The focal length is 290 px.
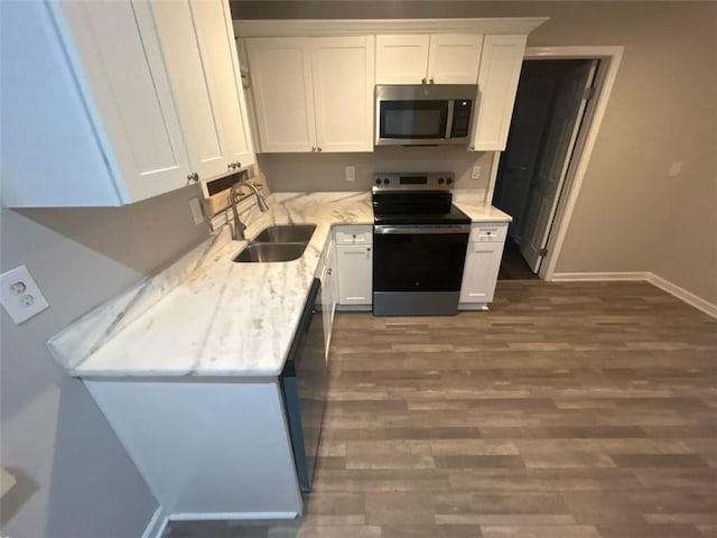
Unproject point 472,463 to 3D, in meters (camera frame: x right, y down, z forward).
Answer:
(0.57, 0.98, 1.46)

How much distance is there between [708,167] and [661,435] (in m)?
2.46

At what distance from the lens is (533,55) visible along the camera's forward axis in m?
2.29

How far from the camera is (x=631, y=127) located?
8.37 ft

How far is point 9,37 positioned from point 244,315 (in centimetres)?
86

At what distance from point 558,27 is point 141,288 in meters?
3.30

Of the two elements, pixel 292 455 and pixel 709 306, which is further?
pixel 709 306

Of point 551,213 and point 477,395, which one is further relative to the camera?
point 551,213

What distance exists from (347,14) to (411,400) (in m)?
2.81

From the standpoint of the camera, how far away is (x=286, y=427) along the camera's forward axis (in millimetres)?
995

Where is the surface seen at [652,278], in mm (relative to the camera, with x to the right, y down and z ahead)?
(3088, 100, 3043)

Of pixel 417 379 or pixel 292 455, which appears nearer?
pixel 292 455

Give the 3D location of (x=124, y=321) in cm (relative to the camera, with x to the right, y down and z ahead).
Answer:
(-83, 19, 103)

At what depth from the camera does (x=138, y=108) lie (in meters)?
0.77

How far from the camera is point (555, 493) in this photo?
1.33 metres

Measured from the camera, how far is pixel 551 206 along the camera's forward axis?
2961 mm

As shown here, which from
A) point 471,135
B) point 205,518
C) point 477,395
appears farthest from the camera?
point 471,135

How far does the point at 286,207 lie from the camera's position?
2.63 meters

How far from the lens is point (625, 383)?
1896mm

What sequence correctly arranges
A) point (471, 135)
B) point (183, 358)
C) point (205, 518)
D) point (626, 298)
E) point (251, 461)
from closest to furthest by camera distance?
point (183, 358)
point (251, 461)
point (205, 518)
point (471, 135)
point (626, 298)

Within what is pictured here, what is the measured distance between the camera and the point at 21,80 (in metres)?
0.61

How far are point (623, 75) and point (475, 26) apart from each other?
148 centimetres

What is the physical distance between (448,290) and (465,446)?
3.99ft
